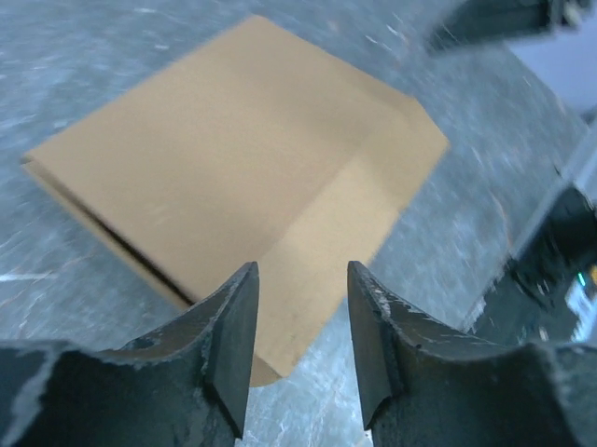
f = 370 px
Q: gripper pushed 0.072 m where it points... still short of the cardboard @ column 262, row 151?
a) No
b) Yes
A: b
Q: Do I correct left or right to get aligned with the cardboard?
a) right
b) left
A: b
